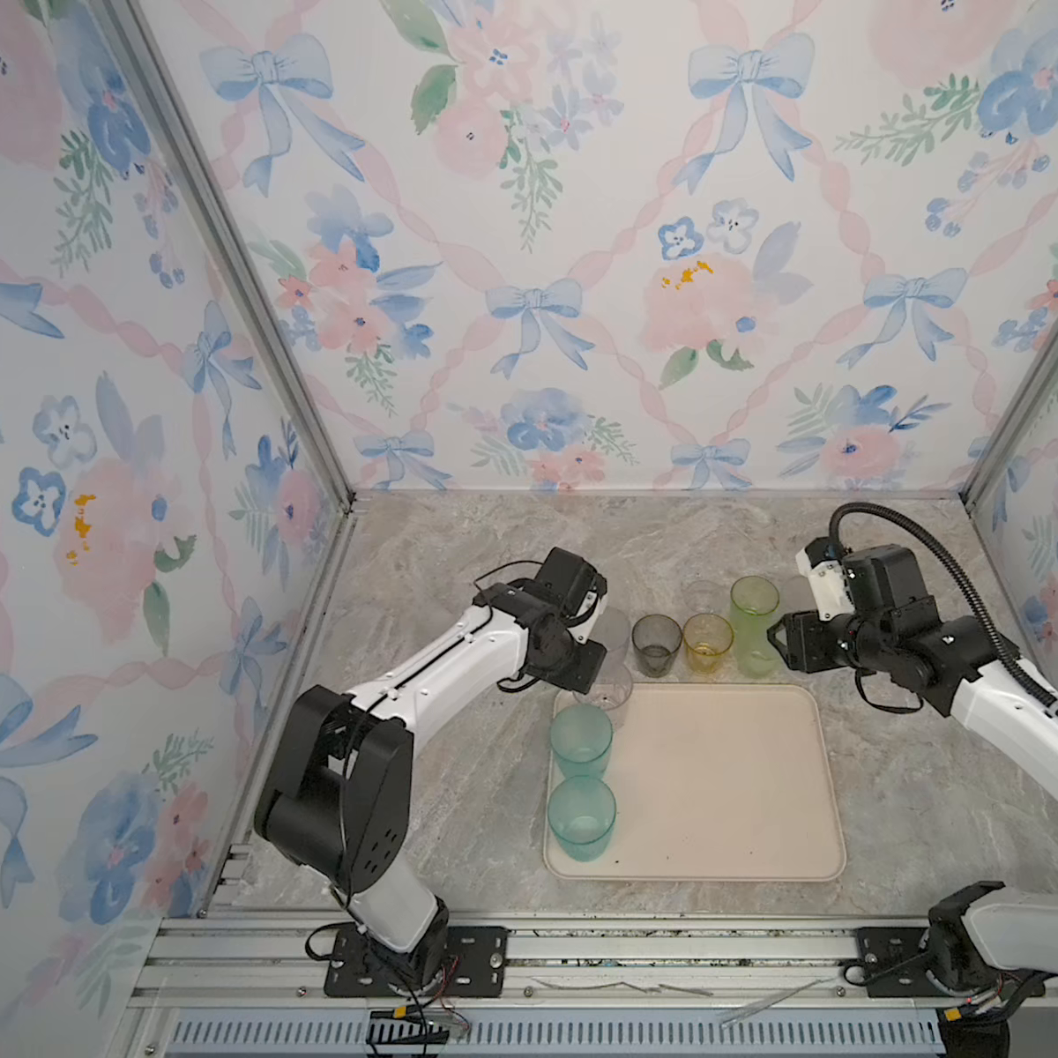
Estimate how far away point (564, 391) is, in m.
1.118
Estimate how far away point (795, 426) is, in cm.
118.2
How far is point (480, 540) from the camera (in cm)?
118.2
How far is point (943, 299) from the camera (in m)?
0.994
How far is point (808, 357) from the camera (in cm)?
107.2
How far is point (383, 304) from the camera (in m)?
0.994
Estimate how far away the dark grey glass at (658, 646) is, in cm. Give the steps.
Physical span ≈ 9.7 cm
Endpoints: (658, 613), (658, 678)
Span in pixels = 678 - 613 = 65 px
Focal length ≈ 660 px
Depth = focal length × physical span / span in pixels = 660 × 9.7 / 65 = 98.5 cm
